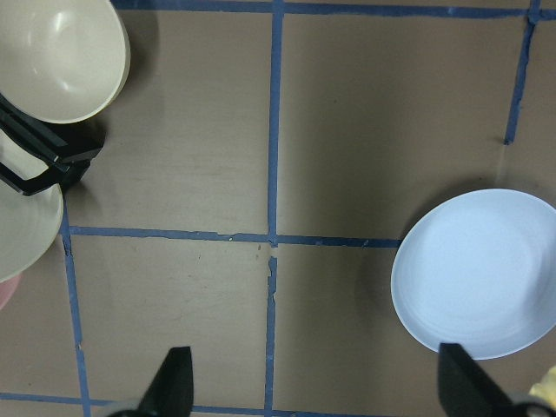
How far should you strafe to line up with the plate located at x=473, y=269?
Options: 21cm right | 21cm left
21cm right
Looking down the gripper's axis, how far ahead of the tips is the plate located at x=473, y=269?
Options: 58cm | 29cm
29cm
